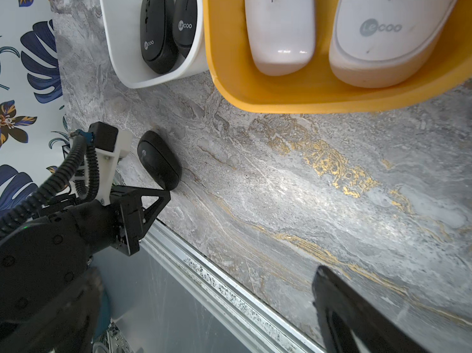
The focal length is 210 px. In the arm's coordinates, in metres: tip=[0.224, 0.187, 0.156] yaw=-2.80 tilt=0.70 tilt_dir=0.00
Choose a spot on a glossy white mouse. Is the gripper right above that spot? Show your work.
Glossy white mouse: at (280, 4)
Going straight down, the gripper lands at: (309, 182)
Gap right in the image ≈ -0.025 m
Gap up in the image ≈ 0.138 m
Image right, in the arm's axes = (cos(yaw), sin(yaw)) = (cos(-2.80), sin(-2.80)) = (-0.942, -0.335)
Image up, in the arm's axes = (-sin(yaw), cos(yaw)) = (0.335, -0.942)
Move = gap right · image right + gap up · image up = -0.025 · (-0.942, -0.335) + 0.138 · (0.335, -0.942) = (0.070, -0.122) m
Goal = tip + move = (0.224, 0.187) + (0.070, -0.122) = (0.294, 0.065) m
Length of the move = √(0.070² + (-0.122)²) = 0.141 m
Lined up (within 0.02 m)? 0.141 ≥ 0.02, so no
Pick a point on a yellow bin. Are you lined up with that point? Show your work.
Yellow bin: at (293, 89)
Going straight down, the gripper lands at: (309, 182)
Gap right in the image ≈ -0.020 m
Gap up in the image ≈ 0.082 m
Image right, in the arm's axes = (cos(yaw), sin(yaw)) = (cos(-2.80), sin(-2.80)) = (-0.942, -0.335)
Image up, in the arm's axes = (-sin(yaw), cos(yaw)) = (0.335, -0.942)
Move = gap right · image right + gap up · image up = -0.020 · (-0.942, -0.335) + 0.082 · (0.335, -0.942) = (0.046, -0.071) m
Goal = tip + move = (0.224, 0.187) + (0.046, -0.071) = (0.270, 0.116) m
Length of the move = √(0.046² + (-0.071)²) = 0.085 m
Lined up (within 0.02 m)? 0.085 ≥ 0.02, so no
